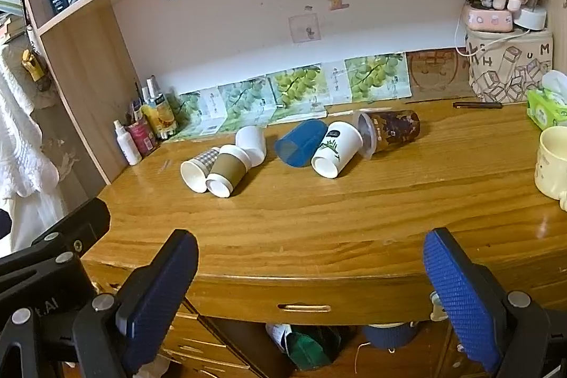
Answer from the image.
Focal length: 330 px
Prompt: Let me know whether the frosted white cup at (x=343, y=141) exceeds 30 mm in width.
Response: Yes

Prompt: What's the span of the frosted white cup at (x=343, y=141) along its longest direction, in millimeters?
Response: 104 mm

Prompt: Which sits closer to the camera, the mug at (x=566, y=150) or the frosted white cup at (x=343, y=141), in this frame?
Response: The mug

